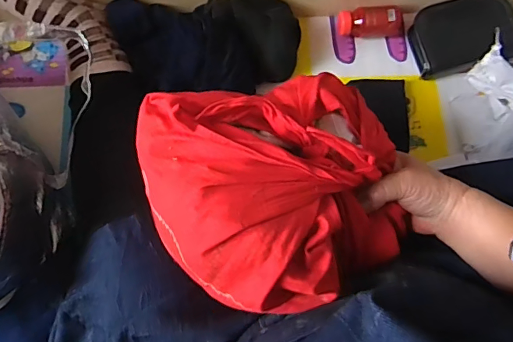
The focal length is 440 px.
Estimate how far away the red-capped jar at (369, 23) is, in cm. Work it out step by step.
Opposite edges: (335, 24), (403, 20)
Actual size ≈ 11.1 cm
Size in the image = √((403 − 335)² + (24 − 20)²) = 68 px
Distance = focal length × actual size / size in the image = 440 × 11.1 / 68 = 71.8 cm
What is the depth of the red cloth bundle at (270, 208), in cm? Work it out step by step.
Opposite edges: (151, 213), (407, 213)
Actual size ≈ 24.7 cm
Size in the image = 407 − 151 = 256 px
Distance = focal length × actual size / size in the image = 440 × 24.7 / 256 = 42.5 cm
